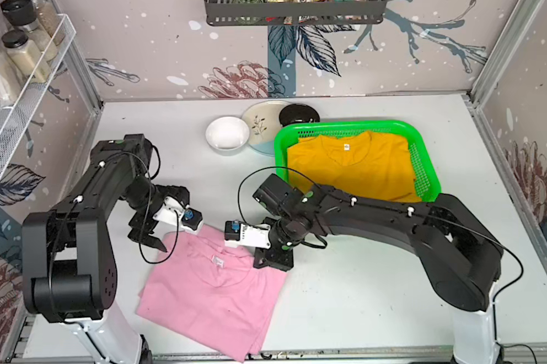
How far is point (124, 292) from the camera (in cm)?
85.5
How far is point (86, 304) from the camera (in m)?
0.478
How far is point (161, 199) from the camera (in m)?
0.793
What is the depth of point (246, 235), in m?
0.787
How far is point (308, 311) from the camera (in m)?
0.840
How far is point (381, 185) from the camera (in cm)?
98.4
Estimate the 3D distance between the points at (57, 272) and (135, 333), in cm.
24.2
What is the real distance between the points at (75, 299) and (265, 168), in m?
0.421
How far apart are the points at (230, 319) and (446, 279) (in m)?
0.478
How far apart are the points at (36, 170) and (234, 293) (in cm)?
57.2
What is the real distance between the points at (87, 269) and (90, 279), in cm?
1.2
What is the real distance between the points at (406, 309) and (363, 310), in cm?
9.4
